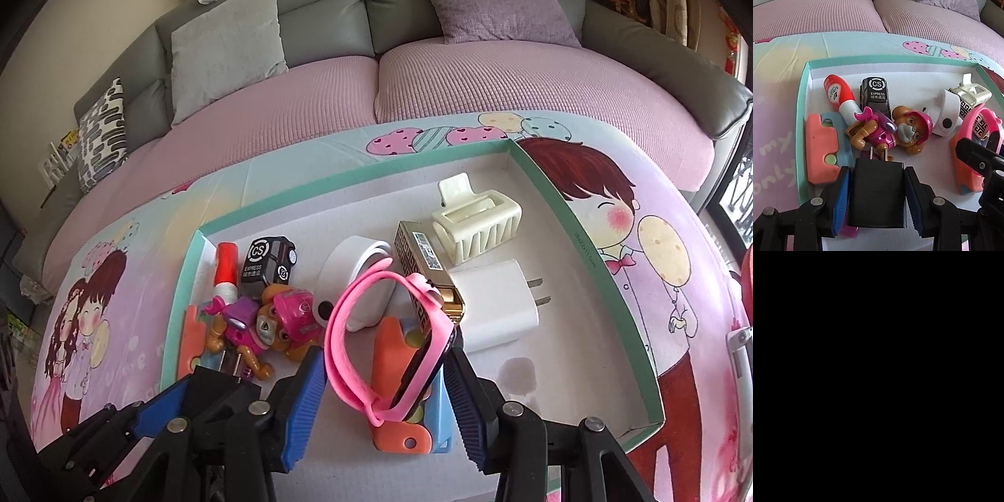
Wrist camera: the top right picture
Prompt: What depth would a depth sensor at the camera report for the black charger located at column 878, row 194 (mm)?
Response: 103 mm.

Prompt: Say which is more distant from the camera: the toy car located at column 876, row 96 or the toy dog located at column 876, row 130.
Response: The toy car.

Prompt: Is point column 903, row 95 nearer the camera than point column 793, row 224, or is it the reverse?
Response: Point column 793, row 224.

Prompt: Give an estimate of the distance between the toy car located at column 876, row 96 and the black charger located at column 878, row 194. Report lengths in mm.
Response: 97 mm.

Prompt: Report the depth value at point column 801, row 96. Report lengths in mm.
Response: 157 mm.

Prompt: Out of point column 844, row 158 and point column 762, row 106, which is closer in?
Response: Point column 844, row 158.

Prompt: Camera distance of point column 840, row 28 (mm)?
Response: 334 mm.

